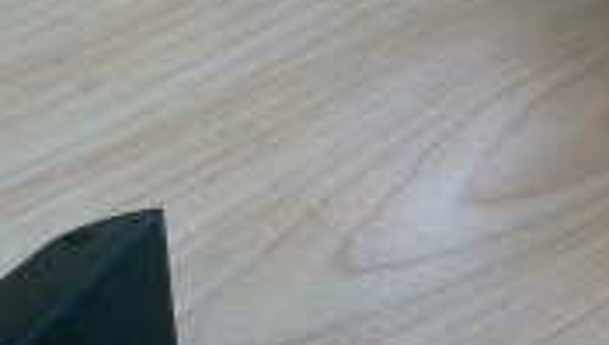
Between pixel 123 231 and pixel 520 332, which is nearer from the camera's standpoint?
pixel 123 231

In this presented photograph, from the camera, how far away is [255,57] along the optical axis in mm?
159

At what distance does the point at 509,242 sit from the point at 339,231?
0.100 ft

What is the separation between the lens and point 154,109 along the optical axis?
0.150 metres

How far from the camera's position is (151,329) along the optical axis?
0.291ft

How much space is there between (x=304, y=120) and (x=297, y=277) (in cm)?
3.5

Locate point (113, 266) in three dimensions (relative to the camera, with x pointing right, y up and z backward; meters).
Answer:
(-0.019, -0.010, -0.082)

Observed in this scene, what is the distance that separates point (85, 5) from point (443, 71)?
0.075 meters

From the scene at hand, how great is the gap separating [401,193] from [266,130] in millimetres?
29

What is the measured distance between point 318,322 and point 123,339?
0.045m

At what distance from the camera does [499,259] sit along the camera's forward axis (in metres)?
0.129

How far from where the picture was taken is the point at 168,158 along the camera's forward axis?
0.143m

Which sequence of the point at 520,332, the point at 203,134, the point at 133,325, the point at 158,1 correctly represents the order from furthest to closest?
the point at 158,1 → the point at 203,134 → the point at 520,332 → the point at 133,325

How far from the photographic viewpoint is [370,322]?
12.2 cm

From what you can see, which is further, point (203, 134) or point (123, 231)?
point (203, 134)

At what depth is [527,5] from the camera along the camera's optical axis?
0.171m

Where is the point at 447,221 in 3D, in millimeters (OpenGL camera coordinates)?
(26, -9, -134)

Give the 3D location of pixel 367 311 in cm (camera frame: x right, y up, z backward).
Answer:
(1.1, -2.3, -12.3)

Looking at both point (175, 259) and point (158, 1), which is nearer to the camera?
point (175, 259)

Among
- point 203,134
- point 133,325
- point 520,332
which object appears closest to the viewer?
point 133,325

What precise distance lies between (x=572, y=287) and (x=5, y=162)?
0.334ft

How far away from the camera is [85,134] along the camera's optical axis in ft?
0.479

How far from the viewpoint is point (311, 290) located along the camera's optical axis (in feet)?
0.413
